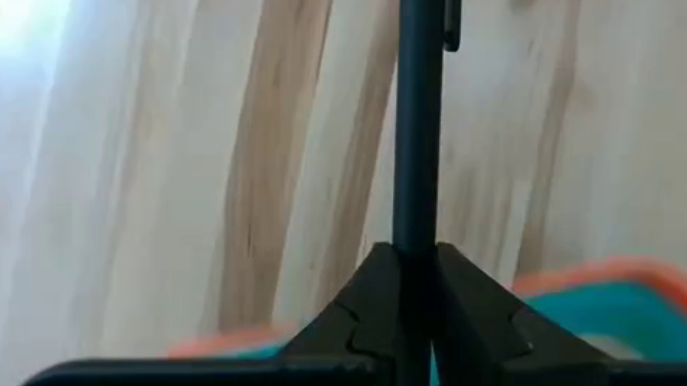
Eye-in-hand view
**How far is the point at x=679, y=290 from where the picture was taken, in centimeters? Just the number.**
23.2

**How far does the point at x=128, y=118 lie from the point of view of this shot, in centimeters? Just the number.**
30.6

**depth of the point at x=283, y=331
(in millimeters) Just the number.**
279

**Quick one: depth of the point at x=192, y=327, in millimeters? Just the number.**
292

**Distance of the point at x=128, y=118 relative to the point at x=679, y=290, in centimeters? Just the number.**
33.6

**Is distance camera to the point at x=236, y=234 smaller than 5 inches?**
No.

